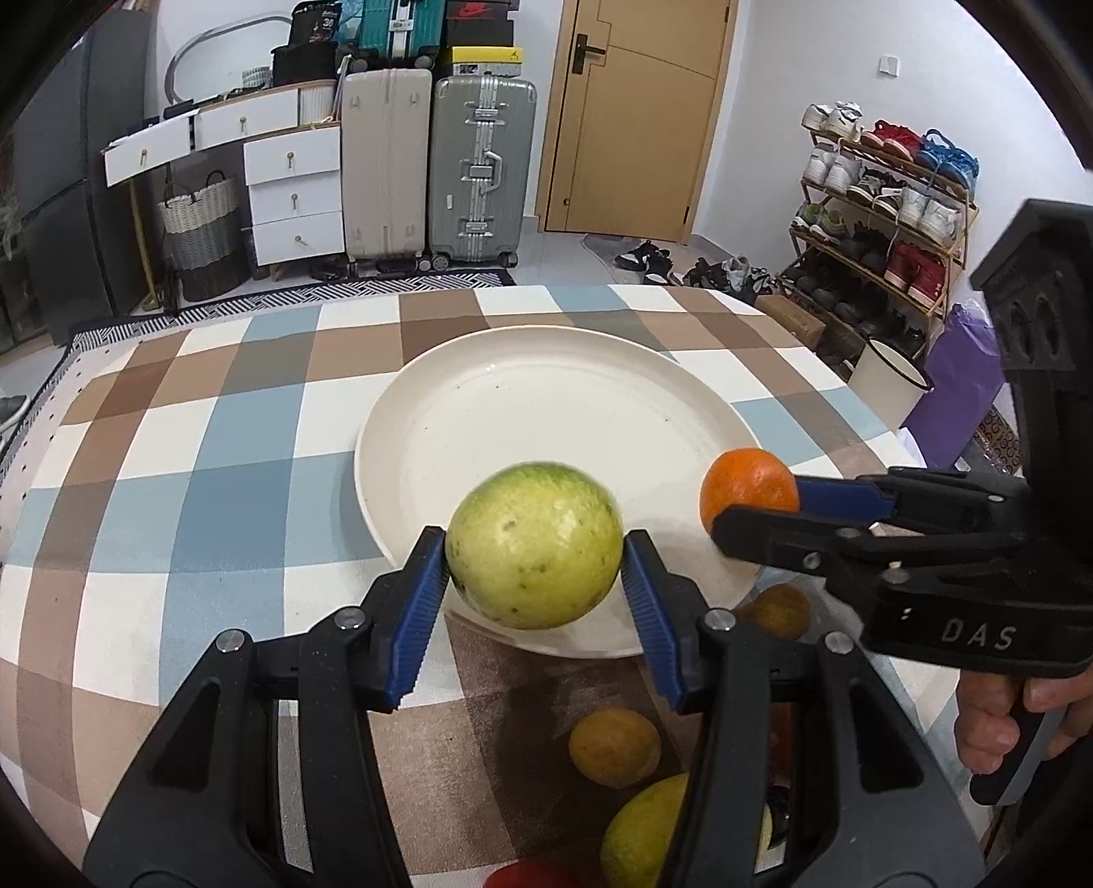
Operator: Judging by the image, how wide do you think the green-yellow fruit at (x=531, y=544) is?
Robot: 4.9 cm
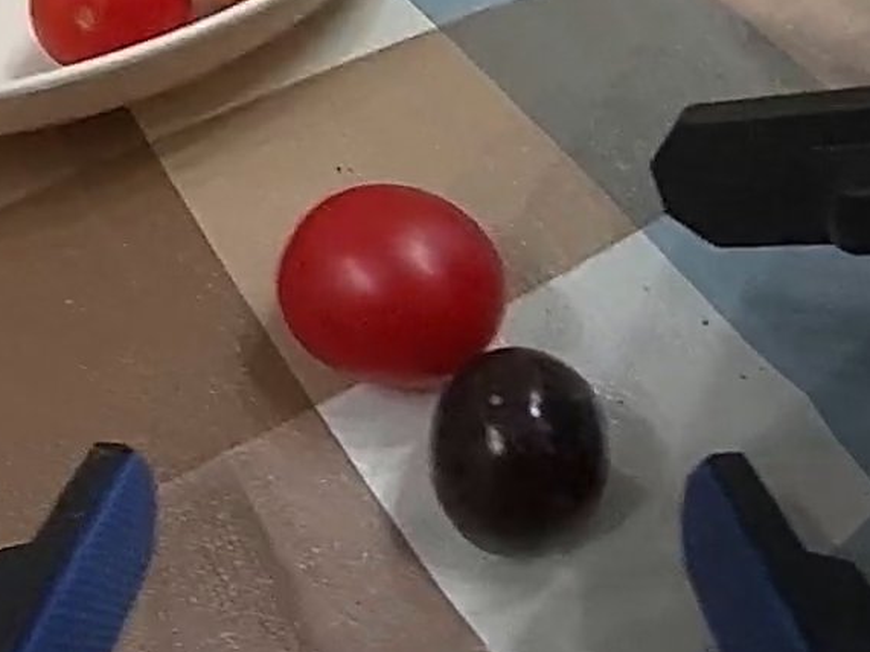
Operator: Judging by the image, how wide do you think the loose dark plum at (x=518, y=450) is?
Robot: 2.9 cm
